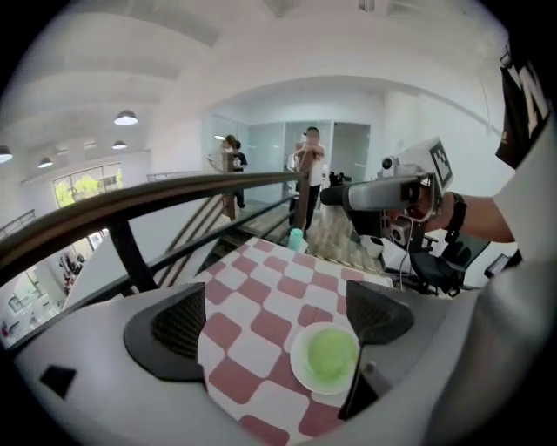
Q: Say which is more distant from the camera: point (267,143) or point (285,330).
A: It's point (267,143).
Q: What's the distance to point (258,118) from the camera position? Report lengths in metres.
A: Close to 3.39 meters.
Q: Which is at less depth: point (258,146) or point (369,115)?
A: Looks like point (369,115).
